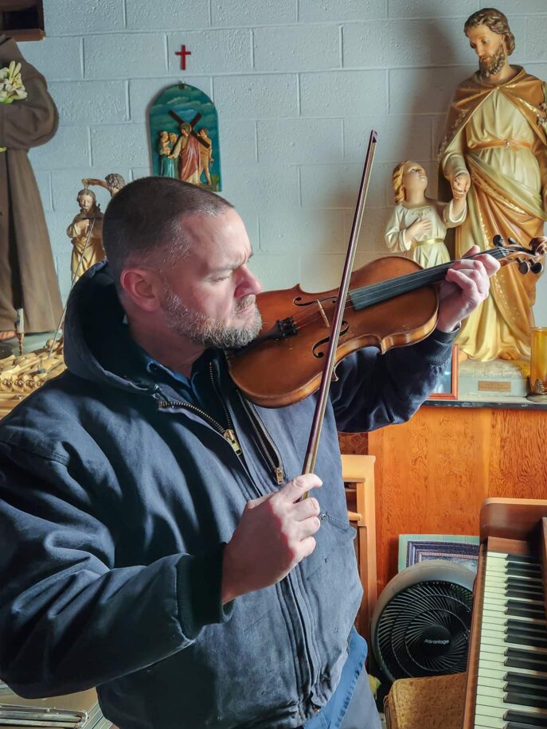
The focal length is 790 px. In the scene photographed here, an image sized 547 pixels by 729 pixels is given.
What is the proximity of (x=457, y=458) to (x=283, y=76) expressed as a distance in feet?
5.18

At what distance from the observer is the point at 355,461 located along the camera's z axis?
2.57 meters

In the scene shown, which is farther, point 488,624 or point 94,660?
point 488,624

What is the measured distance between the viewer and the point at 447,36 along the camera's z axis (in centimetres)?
291

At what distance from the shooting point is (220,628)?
3.34ft

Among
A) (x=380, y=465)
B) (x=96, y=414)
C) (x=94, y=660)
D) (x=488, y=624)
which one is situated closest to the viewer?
(x=94, y=660)

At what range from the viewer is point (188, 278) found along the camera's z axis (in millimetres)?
1129

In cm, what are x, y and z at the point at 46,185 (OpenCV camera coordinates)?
(-93, -74, 327)

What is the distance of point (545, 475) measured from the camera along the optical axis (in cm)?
260

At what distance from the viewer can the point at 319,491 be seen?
1.19 metres

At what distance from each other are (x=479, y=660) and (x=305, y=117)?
2.29 meters

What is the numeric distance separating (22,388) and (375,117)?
1.63 meters

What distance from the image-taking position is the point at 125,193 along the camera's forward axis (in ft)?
3.82

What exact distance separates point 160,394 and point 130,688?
388 mm

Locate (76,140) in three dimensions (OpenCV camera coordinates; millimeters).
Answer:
(-802, -910, 3234)

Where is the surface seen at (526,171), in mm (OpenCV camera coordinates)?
(847, -646, 2674)

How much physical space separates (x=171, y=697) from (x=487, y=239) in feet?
6.96

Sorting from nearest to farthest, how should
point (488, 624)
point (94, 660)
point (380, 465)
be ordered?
point (94, 660) < point (488, 624) < point (380, 465)

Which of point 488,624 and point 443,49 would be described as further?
point 443,49

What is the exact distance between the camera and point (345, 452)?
2886mm

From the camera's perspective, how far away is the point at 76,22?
3172 mm

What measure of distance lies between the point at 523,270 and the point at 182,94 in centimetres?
204

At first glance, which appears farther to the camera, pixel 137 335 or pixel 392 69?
pixel 392 69
